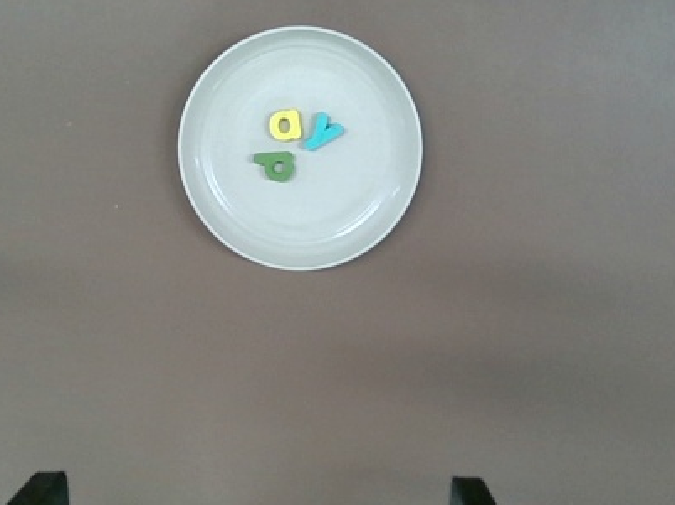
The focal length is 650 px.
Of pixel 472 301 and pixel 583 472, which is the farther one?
pixel 583 472

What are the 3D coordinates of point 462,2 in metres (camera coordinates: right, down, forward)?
(0.099, -0.200, 0.522)

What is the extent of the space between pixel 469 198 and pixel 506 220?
0.039m

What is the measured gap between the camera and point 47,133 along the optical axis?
531 millimetres

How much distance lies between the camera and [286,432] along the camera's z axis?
0.620m

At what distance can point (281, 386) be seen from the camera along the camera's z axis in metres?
0.607

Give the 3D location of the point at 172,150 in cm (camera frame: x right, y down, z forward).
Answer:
(-13.9, -8.6, 54.2)

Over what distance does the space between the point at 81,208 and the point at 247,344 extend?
19.0cm

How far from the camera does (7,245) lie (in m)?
0.555

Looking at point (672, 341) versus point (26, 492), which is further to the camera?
point (672, 341)

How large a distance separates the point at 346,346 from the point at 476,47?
28.1cm

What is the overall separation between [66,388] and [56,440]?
0.190 feet

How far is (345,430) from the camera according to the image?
0.622 m

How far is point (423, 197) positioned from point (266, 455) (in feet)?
0.952

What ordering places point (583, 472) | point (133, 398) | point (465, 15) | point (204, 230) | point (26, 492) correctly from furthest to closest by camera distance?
point (583, 472) > point (133, 398) > point (204, 230) > point (465, 15) > point (26, 492)

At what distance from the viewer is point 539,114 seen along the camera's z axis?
21.65 inches

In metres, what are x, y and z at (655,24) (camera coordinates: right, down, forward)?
(0.258, -0.185, 0.536)

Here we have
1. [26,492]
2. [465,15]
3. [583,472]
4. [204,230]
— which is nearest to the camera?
[26,492]

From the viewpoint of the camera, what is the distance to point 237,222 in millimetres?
552

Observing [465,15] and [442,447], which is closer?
[465,15]

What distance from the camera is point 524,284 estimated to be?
1.934 ft

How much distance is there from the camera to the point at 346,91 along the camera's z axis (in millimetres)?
530

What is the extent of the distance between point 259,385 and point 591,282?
1.039 feet
